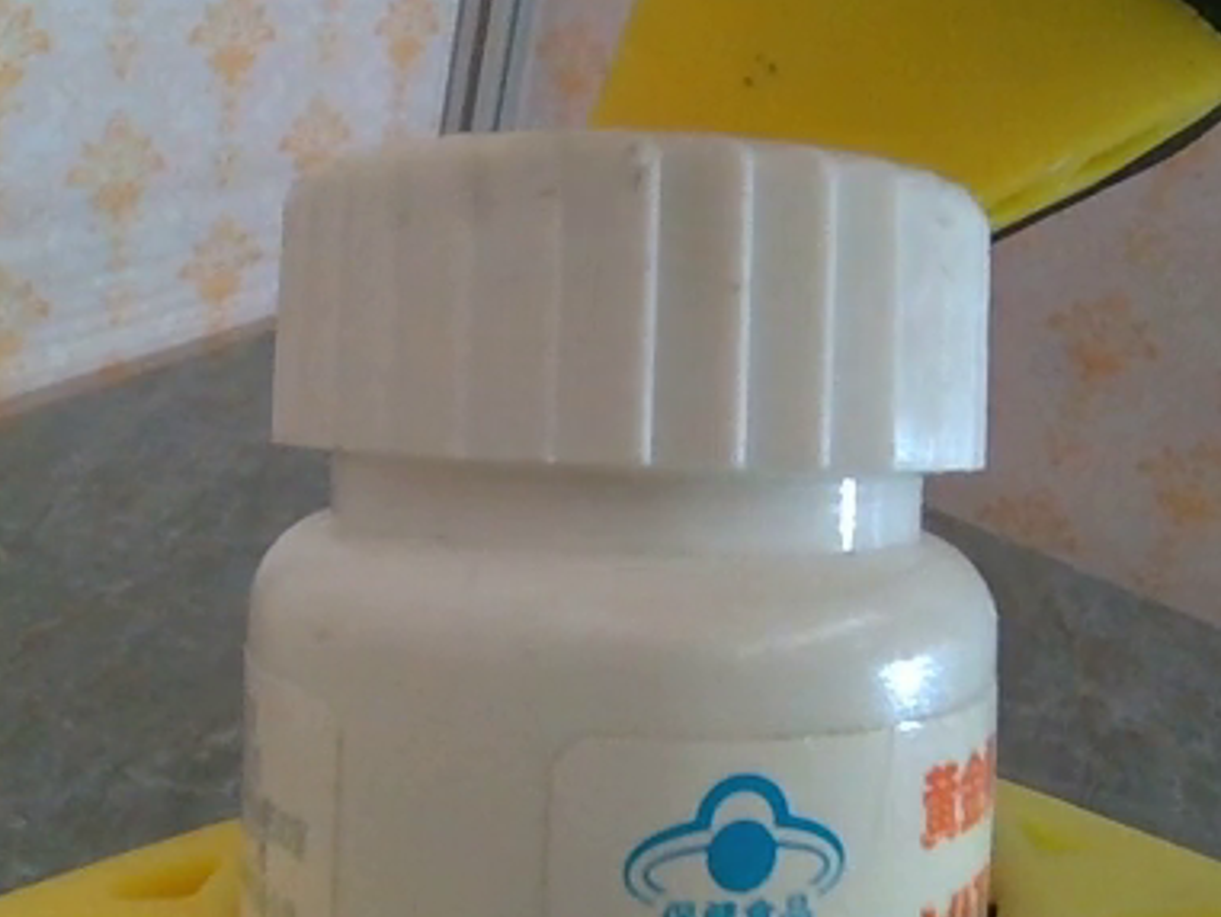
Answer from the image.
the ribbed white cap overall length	3.8 cm
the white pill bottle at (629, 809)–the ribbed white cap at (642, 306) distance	2.2 cm
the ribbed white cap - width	1.5 cm
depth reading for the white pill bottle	5.6 cm
